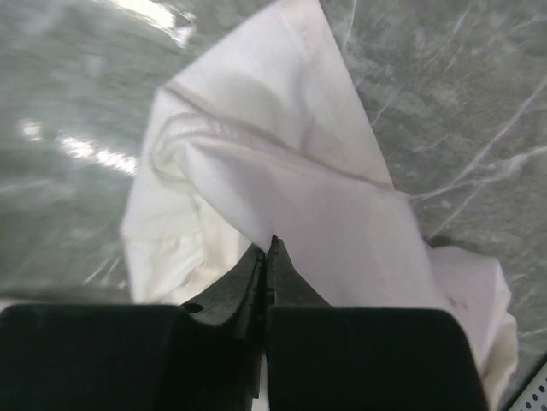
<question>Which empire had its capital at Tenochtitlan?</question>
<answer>The Aztec Empire</answer>
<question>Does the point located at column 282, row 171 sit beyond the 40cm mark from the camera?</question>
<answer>nope</answer>
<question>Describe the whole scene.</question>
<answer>A crumpled white or cream cloth lies on a shiny grey surface with pale veins. The black jaws of a gripper reach in from the bottom of the view, with their tips at the cloth. Bright reflections show on the left, and part of a light-coloured object with small dark holes is at the lower right edge.</answer>
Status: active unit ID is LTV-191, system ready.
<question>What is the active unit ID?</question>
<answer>The active unit ID is LTV-191.</answer>
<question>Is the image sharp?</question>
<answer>No, it is somewhat soft and blurry, especially toward the left side.</answer>
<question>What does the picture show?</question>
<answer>A black gripper is positioned over a crumpled white cloth on a grey, marble-patterned surface.</answer>
